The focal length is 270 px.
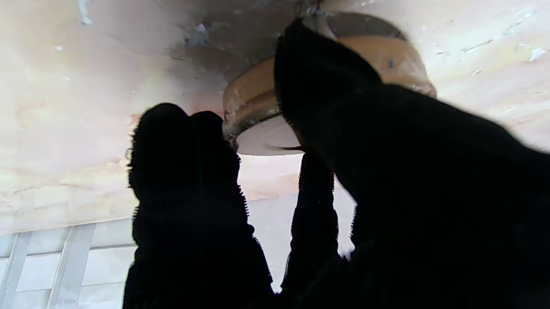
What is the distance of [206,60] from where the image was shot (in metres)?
0.101

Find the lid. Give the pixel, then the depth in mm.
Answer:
[258,104], 91 mm

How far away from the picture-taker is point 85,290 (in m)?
0.362

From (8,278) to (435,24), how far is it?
55.2cm

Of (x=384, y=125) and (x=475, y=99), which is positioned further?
(x=475, y=99)

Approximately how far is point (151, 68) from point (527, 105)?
0.800ft

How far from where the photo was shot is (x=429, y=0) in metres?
0.086

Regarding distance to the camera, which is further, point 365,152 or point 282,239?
point 282,239

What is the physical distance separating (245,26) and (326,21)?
0.026 m

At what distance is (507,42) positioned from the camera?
0.110 metres

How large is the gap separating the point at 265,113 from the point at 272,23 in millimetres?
30

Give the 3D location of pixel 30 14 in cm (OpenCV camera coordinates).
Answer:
(-6.9, -3.9, 7.6)

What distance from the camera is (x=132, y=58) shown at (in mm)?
95

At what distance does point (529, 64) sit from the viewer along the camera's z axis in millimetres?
129

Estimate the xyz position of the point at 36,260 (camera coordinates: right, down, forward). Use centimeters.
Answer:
(-33.4, 15.0, 38.2)

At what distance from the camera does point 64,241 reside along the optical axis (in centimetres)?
39.2

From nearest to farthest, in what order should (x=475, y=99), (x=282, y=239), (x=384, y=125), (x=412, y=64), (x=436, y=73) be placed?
(x=384, y=125) → (x=412, y=64) → (x=436, y=73) → (x=475, y=99) → (x=282, y=239)

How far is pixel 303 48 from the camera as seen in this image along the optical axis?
0.256 feet
